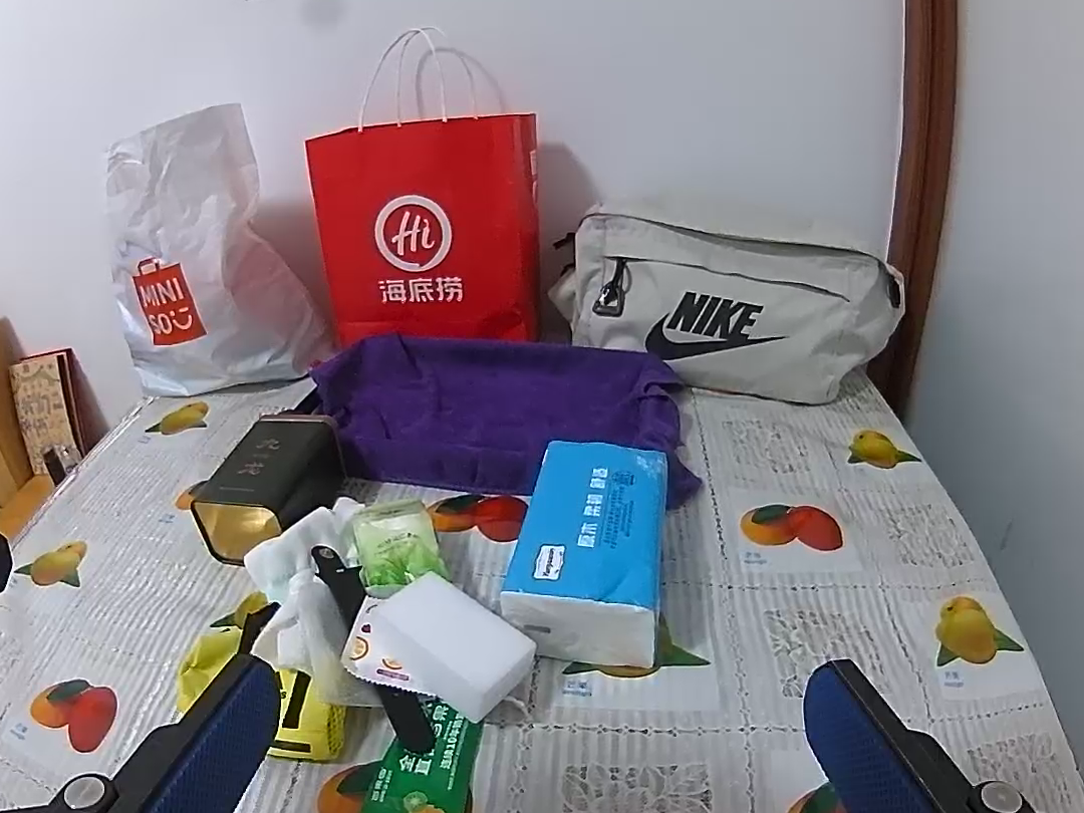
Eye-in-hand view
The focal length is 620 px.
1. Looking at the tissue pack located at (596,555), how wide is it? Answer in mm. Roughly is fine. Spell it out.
eighty-seven millimetres
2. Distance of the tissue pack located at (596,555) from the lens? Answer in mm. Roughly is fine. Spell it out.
three hundred fifty-four millimetres
